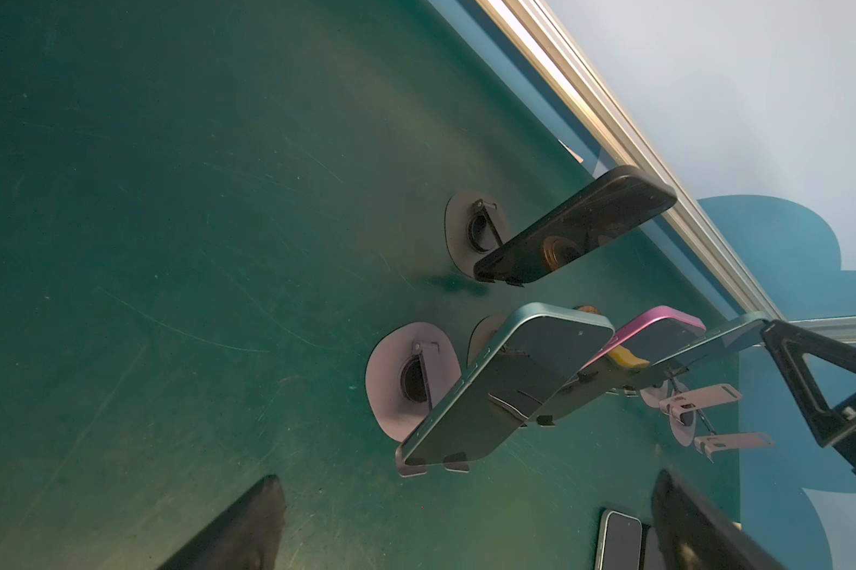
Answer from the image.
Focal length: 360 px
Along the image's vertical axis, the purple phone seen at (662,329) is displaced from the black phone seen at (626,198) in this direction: down.
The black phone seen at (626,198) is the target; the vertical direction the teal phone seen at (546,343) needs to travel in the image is up.
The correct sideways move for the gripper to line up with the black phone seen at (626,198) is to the right.
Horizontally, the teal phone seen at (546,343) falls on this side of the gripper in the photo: right
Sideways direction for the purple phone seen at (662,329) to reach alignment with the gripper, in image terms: left.
